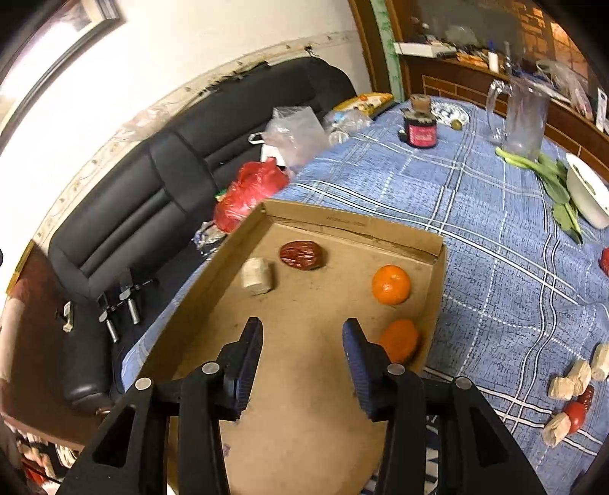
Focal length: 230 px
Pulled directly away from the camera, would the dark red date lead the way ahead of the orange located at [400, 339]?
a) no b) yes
b)

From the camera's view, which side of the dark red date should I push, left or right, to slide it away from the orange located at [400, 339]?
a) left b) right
b)

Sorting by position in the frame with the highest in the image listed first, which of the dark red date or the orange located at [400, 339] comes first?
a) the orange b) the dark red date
b)

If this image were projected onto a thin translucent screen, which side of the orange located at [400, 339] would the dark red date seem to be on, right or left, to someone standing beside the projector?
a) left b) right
a)

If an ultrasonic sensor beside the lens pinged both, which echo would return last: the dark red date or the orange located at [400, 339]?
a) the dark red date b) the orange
a)

